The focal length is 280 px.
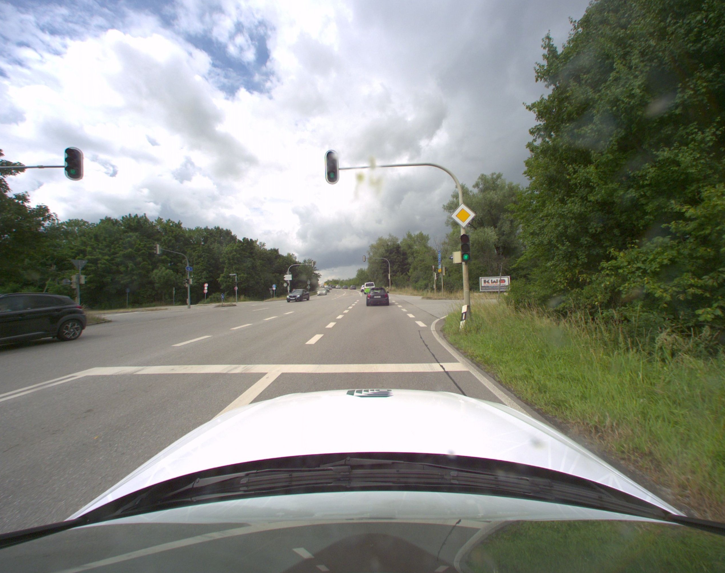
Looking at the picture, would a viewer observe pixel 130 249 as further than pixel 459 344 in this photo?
Yes

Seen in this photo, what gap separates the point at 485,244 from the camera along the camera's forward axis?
37.6 metres

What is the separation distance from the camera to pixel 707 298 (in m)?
5.69

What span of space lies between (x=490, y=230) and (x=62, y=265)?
67.3m

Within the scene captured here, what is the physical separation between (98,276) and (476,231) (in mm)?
53290

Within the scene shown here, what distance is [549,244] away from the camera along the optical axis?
360 inches

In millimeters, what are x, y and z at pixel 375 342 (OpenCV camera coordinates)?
(372, 1515, 7606)

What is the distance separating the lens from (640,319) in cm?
567

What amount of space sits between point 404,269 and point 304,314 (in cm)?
4503

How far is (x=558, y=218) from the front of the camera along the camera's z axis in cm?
822

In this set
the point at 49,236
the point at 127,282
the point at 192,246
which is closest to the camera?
the point at 49,236

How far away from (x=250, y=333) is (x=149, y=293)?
43960 mm

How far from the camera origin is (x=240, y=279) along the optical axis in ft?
150

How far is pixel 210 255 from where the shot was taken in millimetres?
49633

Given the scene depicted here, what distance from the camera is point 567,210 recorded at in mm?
7986

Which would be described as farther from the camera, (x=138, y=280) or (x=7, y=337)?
(x=138, y=280)

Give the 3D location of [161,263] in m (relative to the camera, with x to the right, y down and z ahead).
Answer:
(-34.02, -3.78, 47.08)

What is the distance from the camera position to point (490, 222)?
135 feet

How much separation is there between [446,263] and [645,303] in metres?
36.5

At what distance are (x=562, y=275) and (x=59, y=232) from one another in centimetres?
2413

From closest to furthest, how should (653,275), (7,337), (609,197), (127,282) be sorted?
(653,275)
(609,197)
(7,337)
(127,282)

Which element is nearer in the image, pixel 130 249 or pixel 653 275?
pixel 653 275

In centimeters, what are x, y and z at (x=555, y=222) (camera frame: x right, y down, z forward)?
(589, -192, 834)
